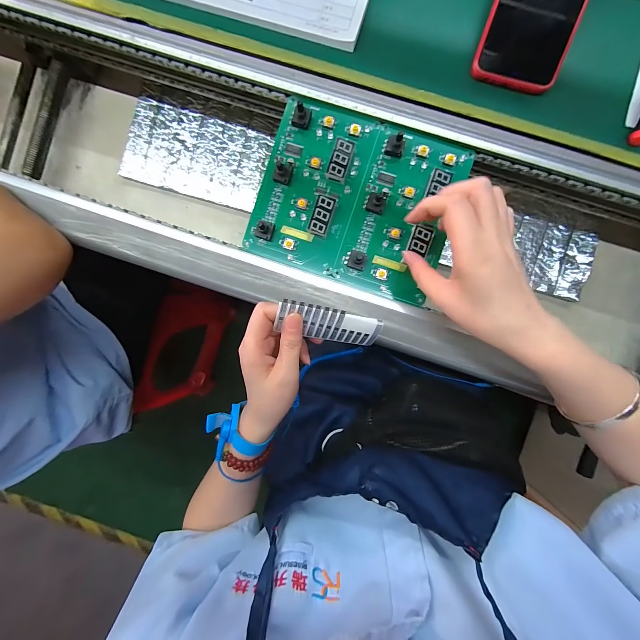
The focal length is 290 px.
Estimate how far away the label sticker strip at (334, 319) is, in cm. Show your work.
Edges: (275, 314), (378, 334)
True size ~ 8.9 cm
Size in the image = sqrt((378 - 275)**2 + (334 - 314)**2) = 105 px
Depth = focal length * true size / size in the image = 290 * 8.9 / 105 = 24.6 cm
